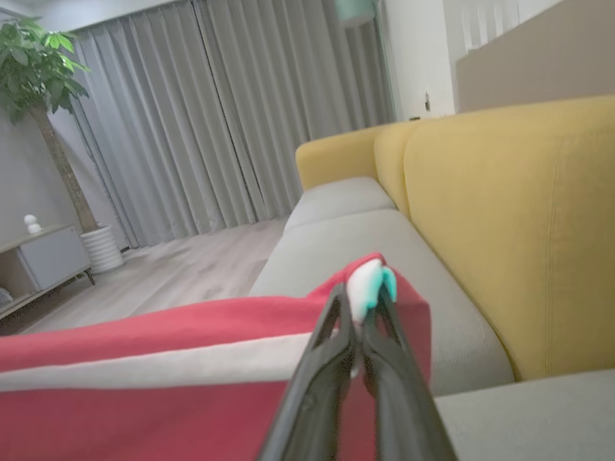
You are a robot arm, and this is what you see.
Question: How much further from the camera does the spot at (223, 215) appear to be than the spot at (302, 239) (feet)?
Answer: 8.1 feet

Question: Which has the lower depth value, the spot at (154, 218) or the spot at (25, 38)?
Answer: the spot at (25, 38)

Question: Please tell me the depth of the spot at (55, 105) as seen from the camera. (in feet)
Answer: 9.8 feet

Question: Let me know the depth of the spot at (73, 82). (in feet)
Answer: 9.8 feet

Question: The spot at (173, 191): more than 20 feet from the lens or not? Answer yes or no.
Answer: no

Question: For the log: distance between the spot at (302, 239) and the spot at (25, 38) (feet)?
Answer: 9.3 feet

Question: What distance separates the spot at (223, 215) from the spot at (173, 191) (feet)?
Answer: 1.7 feet

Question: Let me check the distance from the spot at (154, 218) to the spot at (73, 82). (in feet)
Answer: 4.4 feet

